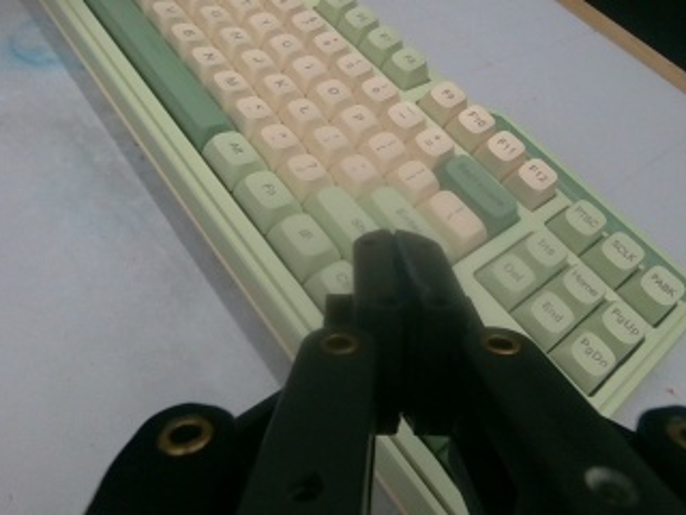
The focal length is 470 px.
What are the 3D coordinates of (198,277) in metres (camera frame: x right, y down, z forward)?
(-0.054, 0.008, 0.177)

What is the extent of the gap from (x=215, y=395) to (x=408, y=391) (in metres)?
0.092

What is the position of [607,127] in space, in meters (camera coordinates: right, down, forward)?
(0.178, -0.087, 0.306)

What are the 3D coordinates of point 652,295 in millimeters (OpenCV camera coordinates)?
(117, 14, 172)

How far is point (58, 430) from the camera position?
13.9 cm

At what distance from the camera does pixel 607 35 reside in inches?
16.59

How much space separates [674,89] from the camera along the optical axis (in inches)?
14.24

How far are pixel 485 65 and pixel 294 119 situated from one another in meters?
0.185

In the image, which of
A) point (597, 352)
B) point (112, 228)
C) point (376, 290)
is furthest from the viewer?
point (112, 228)

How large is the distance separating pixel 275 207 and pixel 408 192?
0.054 m

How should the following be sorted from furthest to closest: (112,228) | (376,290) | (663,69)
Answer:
(663,69)
(112,228)
(376,290)

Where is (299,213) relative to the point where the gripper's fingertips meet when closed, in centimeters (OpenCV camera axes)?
(-2.8, -2.3, 5.9)

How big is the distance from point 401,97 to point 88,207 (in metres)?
0.145

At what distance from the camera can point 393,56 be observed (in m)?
0.226

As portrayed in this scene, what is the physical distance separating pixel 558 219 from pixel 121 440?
0.178m

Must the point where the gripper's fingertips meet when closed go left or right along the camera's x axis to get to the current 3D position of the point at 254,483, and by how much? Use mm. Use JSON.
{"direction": "left", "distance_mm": 21}

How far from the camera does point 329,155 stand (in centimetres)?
18.8

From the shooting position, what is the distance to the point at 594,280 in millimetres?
172

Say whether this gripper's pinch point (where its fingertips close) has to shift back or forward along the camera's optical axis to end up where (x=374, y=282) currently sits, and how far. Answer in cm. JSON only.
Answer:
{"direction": "back", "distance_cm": 2.1}

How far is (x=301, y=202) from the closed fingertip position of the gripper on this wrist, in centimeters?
7.5

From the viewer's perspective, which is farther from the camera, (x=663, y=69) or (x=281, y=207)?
(x=663, y=69)

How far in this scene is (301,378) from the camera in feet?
0.217

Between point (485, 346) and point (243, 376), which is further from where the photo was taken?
point (243, 376)

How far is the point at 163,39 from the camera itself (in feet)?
0.705

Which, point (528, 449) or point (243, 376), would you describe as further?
point (243, 376)

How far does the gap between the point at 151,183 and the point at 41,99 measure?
6.9 centimetres

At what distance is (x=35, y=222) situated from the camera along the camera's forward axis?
0.576 feet
